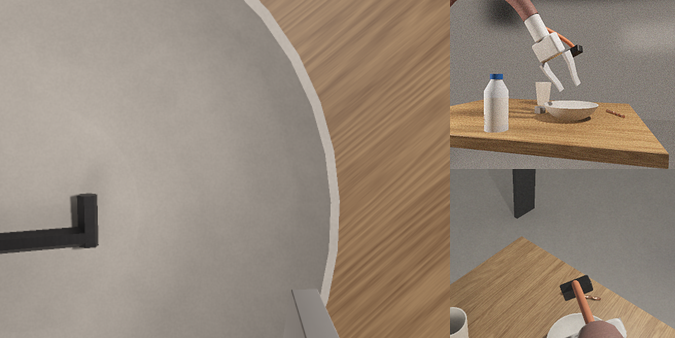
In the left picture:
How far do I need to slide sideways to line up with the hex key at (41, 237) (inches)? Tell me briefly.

Close to 0.8 in to the left.

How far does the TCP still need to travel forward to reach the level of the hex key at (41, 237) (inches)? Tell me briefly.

2.9 in forward.

